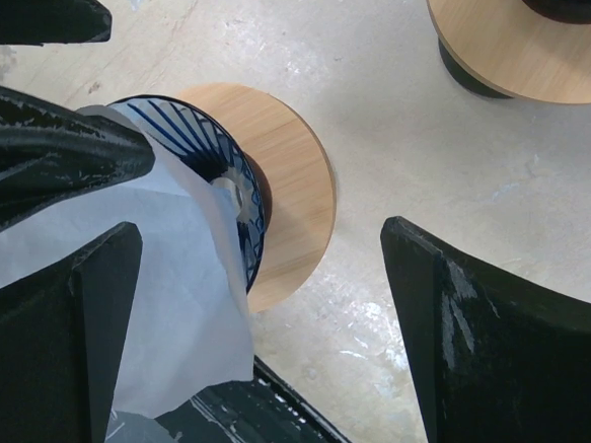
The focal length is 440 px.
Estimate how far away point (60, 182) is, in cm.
11.2
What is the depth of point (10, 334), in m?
0.076
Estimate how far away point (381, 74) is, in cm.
32.5
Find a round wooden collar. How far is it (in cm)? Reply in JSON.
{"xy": [276, 138], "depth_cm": 21.1}
